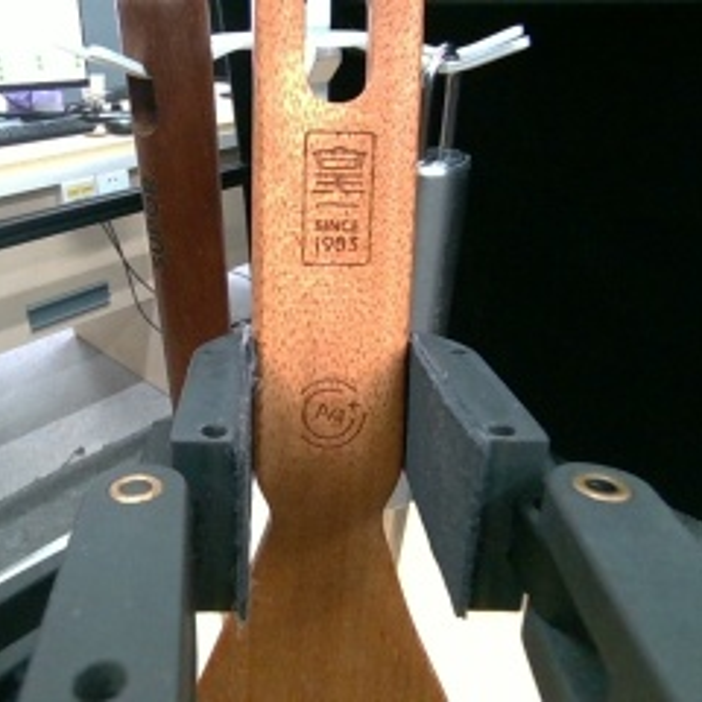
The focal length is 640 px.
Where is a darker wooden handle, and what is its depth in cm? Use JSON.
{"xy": [176, 206], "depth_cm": 13.5}
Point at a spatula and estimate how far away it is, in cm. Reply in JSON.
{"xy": [334, 264], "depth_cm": 9.7}
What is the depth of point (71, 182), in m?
1.37
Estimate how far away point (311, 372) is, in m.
0.10
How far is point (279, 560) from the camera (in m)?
0.10
